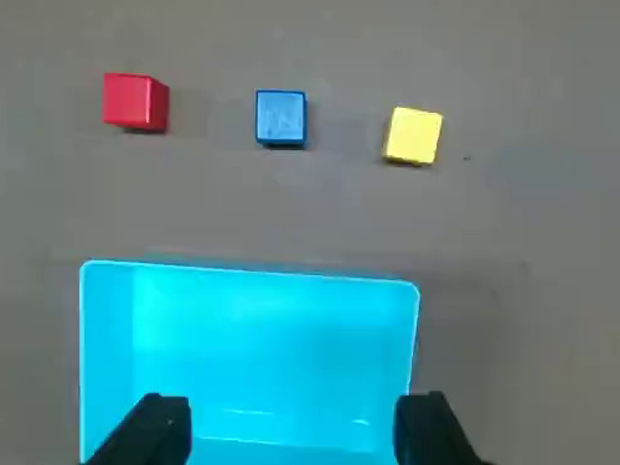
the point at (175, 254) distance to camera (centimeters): 55.1
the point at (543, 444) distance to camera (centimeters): 55.1
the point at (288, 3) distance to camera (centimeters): 51.5
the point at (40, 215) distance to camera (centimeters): 55.4
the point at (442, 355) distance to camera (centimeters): 54.6
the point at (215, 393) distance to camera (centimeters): 56.3
